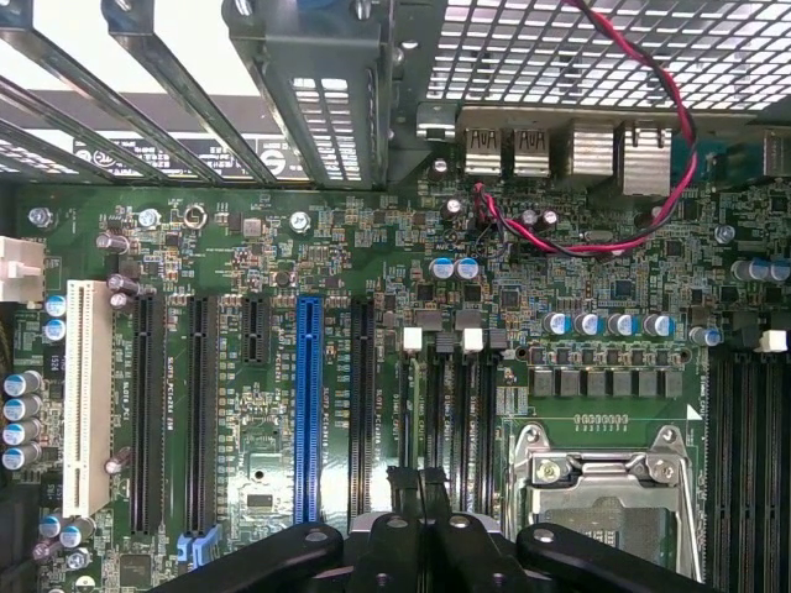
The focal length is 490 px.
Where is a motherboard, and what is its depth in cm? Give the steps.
Location: (278, 346)
Opposite edges: (40, 390), (707, 374)
Size in the image = √((707 - 40)² + (390 - 374)²) = 667 px
Physical size ≈ 26.9 cm
Distance = focal length · physical size / size in the image = 490 · 26.9 / 667 = 19.8 cm
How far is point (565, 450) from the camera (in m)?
0.196
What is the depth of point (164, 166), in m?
0.171
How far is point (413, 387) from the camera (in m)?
0.194
